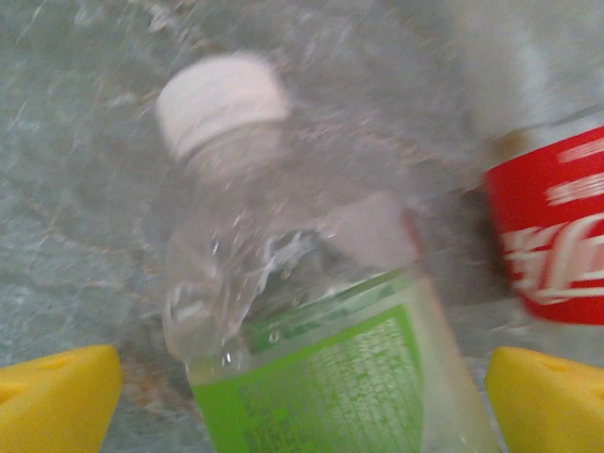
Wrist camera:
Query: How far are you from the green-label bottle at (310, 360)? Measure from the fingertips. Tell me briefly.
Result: The fingertips are 3.1 cm from the green-label bottle at (310, 360).
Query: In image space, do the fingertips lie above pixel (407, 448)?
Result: Yes.
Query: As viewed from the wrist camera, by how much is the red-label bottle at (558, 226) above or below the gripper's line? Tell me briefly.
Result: Nudge it 3.8 cm up.
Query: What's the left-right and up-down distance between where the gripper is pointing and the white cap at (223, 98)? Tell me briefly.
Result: Correction is 1.8 cm to the left and 6.2 cm up.
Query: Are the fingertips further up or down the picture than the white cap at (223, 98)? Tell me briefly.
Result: In the picture, the fingertips appear further down.
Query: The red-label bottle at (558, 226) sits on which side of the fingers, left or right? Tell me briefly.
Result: Confirmed: right.
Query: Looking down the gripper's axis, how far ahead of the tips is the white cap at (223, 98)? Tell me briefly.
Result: The white cap at (223, 98) is 1.7 cm ahead.
